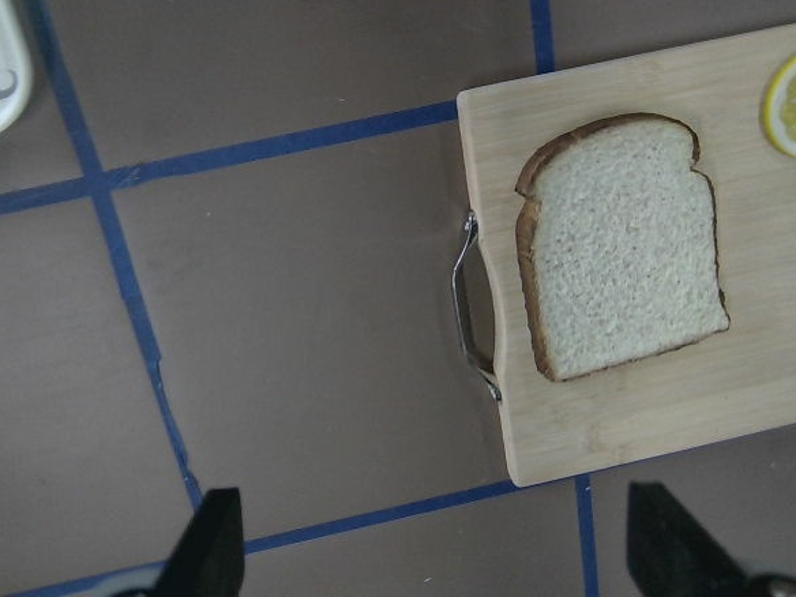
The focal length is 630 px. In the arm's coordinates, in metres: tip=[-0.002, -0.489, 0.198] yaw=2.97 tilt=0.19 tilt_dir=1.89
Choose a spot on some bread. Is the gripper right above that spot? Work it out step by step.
Bread: pixel (618, 221)
Spot straight below the gripper: (372, 282)
Error right in the image ~ 0.129 m
Error up in the image ~ 0.036 m
Image right, in the arm's axes = (cos(yaw), sin(yaw)) = (cos(2.97), sin(2.97)) = (-0.985, 0.171)
Image up, in the arm's axes = (-sin(yaw), cos(yaw)) = (-0.171, -0.985)
Move = error right * image right + error up * image up = 0.129 * (-0.985, 0.171) + 0.036 * (-0.171, -0.985) = (-0.133, -0.013) m
New position = tip + move = (-0.002, -0.489) + (-0.133, -0.013) = (-0.135, -0.502) m
Length of the move = sqrt((-0.133)**2 + (-0.013)**2) = 0.134 m
Lined up (within 0.02 m)? 0.134 >= 0.02, so no
